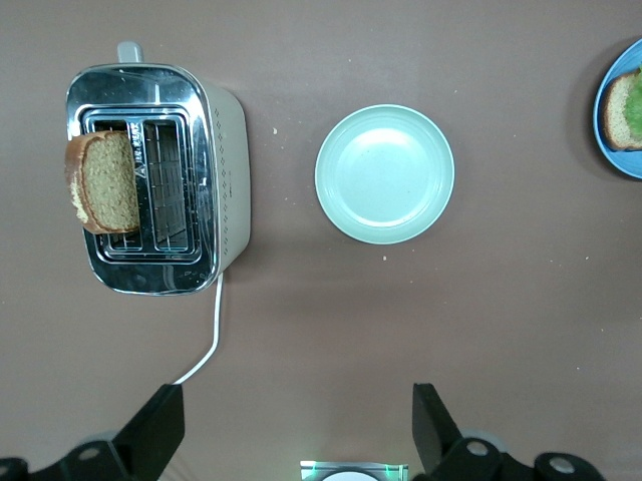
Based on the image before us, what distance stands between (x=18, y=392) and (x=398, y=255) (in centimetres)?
71.9

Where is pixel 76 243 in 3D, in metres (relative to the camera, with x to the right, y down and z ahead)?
(-0.401, -0.003, 0.624)

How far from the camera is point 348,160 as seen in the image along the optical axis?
0.569 meters

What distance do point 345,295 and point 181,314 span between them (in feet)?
0.905

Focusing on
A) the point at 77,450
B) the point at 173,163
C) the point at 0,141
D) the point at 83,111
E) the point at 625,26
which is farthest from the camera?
the point at 0,141

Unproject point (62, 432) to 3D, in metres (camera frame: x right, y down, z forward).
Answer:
(-0.486, 0.348, 0.715)

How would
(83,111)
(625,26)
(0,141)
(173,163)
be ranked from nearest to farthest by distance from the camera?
(83,111), (173,163), (625,26), (0,141)

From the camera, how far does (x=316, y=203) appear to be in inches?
23.38

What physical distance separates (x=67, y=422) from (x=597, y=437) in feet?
3.118

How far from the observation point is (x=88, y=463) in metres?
0.099

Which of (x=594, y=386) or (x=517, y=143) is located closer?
(x=517, y=143)

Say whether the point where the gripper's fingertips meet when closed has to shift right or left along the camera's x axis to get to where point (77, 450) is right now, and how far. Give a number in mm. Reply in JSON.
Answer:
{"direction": "left", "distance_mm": 55}

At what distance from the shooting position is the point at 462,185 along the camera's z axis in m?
0.580

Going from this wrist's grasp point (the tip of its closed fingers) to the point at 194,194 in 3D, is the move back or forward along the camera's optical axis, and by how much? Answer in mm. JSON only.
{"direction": "forward", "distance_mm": 250}

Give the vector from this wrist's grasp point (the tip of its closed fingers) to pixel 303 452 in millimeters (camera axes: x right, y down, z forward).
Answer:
(-28, 318, 542)

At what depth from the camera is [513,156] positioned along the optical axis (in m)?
0.567

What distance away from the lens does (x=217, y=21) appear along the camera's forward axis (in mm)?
537

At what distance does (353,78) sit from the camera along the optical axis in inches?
21.60

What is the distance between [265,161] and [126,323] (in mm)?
363

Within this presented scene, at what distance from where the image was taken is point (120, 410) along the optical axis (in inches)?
27.49

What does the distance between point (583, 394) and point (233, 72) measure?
766 mm

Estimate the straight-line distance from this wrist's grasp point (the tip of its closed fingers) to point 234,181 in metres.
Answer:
0.367

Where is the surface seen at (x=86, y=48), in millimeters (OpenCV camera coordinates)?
(-341, -282, 552)

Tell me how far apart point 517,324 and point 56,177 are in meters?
0.767

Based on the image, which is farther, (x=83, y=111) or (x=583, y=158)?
(x=583, y=158)

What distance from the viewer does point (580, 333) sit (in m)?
0.628
